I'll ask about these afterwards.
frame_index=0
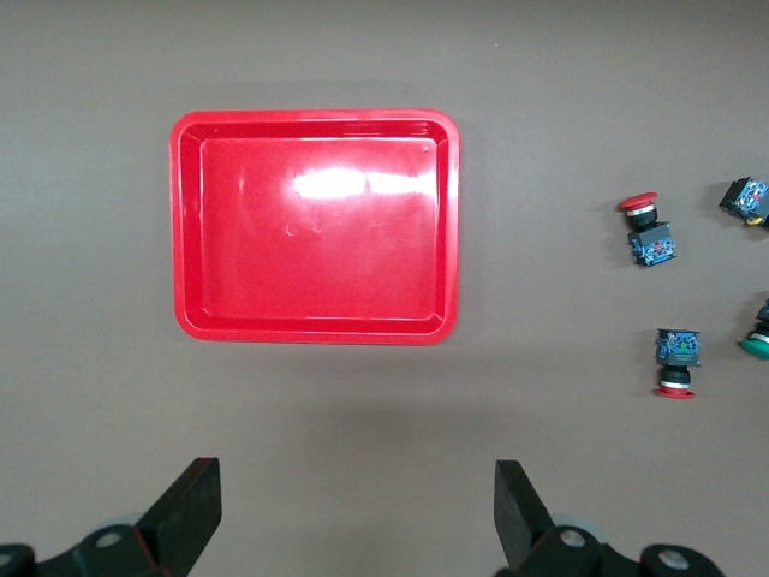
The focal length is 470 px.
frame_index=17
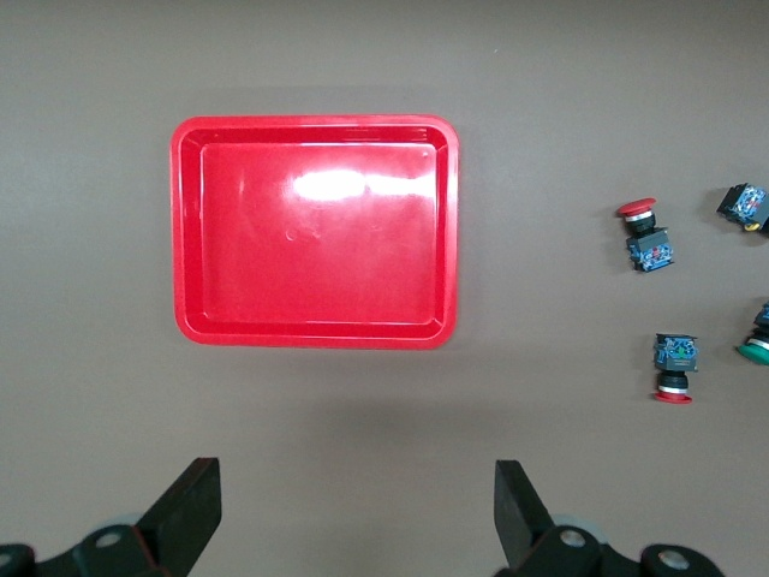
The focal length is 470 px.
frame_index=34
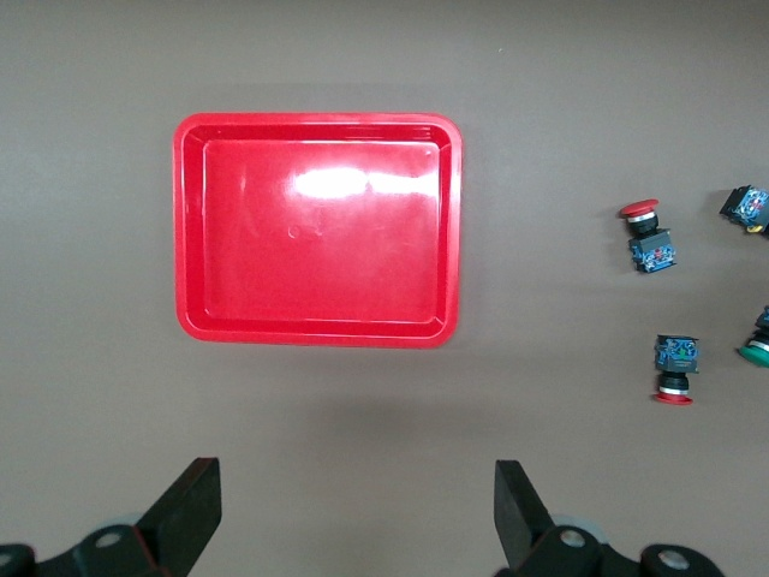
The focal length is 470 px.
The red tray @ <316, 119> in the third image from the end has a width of 328 mm.
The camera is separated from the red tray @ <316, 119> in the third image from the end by 518 mm.
